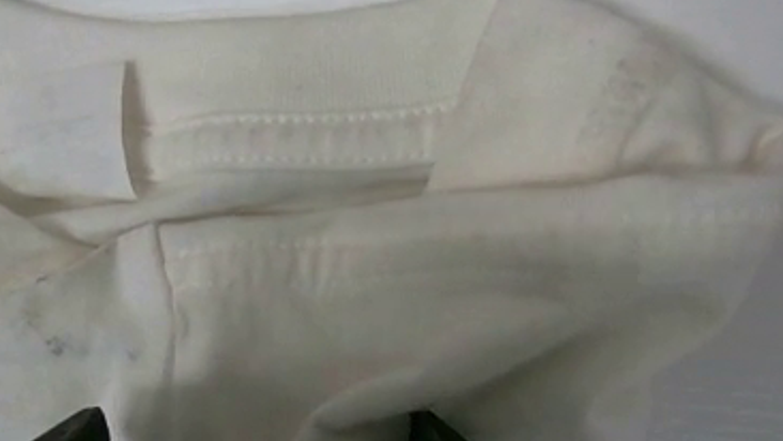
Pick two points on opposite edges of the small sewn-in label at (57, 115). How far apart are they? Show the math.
Actual size ≈ 2.4 cm
Endpoints: (54, 71), (63, 197)
Size in the image = sqrt((63 - 54)^2 + (197 - 71)^2) = 126 px
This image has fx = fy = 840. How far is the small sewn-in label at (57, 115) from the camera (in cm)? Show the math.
Depth = focal length * actual size / size in the image = 840 * 2.4 / 126 = 16.0 cm
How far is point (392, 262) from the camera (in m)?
0.14
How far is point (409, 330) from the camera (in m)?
0.14
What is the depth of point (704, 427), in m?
0.14
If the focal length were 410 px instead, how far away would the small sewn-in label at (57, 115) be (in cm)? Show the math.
Depth = focal length * actual size / size in the image = 410 * 2.4 / 126 = 7.8 cm
